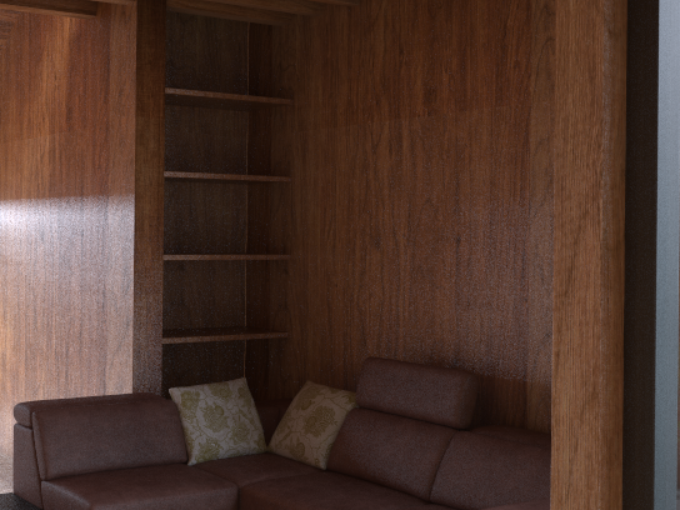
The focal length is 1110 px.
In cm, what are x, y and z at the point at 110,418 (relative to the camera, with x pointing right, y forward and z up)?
(-93, 447, -66)

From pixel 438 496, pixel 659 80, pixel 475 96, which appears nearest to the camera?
pixel 659 80

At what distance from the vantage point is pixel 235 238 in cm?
570

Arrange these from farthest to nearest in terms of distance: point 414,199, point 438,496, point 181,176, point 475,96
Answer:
point 181,176 → point 414,199 → point 475,96 → point 438,496

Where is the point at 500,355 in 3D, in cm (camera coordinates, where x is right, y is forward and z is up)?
(61, 425, -38)

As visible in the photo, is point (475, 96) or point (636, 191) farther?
point (475, 96)

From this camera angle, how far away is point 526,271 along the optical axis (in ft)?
13.6

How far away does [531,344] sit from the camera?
13.5ft

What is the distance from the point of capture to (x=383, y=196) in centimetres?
482

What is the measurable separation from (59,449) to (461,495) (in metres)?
1.57

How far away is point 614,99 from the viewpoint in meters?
1.75

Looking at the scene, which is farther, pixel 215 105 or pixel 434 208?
pixel 215 105

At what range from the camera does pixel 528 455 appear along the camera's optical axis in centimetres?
374

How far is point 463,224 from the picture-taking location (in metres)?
4.42

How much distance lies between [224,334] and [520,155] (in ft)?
5.89

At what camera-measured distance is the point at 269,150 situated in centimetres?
556

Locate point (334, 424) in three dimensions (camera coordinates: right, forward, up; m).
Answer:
(-0.02, 4.56, -0.69)

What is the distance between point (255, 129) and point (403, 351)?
5.19 ft

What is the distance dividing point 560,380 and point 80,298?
393 cm

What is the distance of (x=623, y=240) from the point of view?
1765 mm

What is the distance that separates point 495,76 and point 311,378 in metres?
1.77

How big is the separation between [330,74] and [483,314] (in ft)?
4.82
